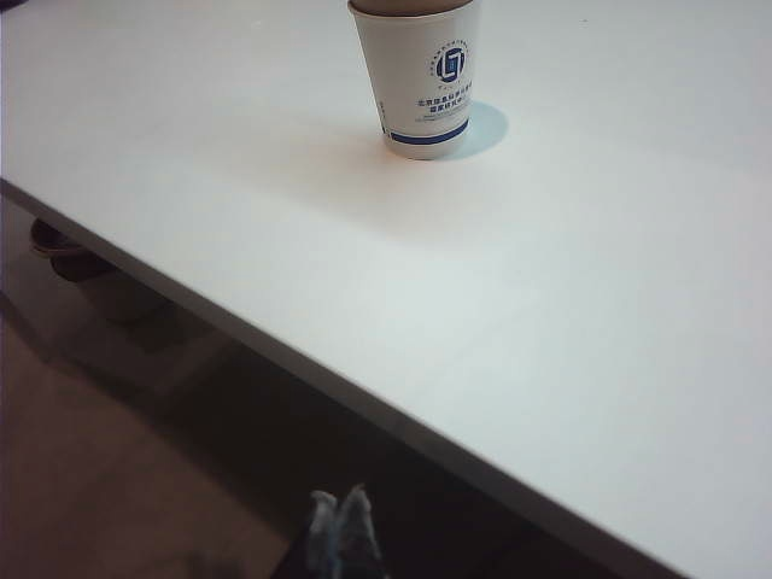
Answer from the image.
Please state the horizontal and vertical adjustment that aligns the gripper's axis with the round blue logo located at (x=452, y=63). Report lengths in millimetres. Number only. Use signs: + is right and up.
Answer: +36, +30
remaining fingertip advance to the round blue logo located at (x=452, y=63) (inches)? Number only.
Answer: 10.0
